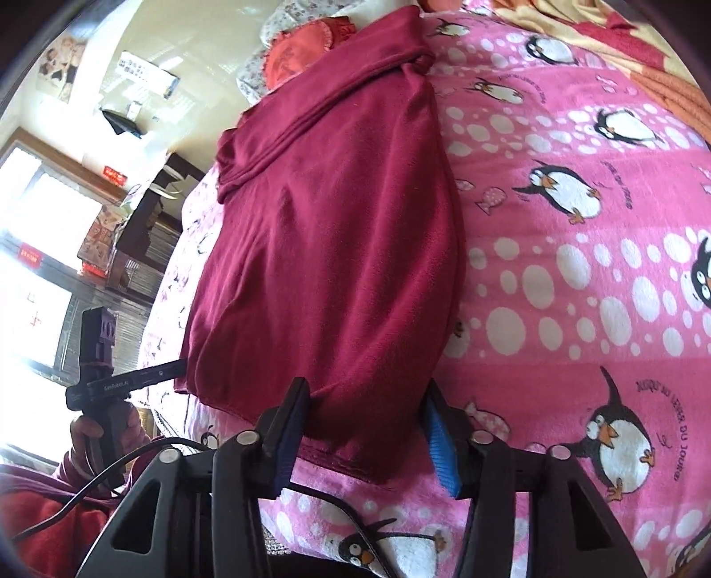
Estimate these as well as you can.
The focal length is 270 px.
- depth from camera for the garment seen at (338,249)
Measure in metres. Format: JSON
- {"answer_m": 0.170}
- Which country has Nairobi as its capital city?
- Kenya
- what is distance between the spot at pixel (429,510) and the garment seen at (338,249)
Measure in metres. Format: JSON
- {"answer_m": 0.156}
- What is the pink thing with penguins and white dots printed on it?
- A bed sheet
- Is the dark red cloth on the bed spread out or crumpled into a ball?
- Spread out
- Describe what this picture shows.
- A black gripper is at a dark red piece of clothing laid on a bed with a pink penguin-print sheet, while a person's hand holds another black device at the left near bright windows.
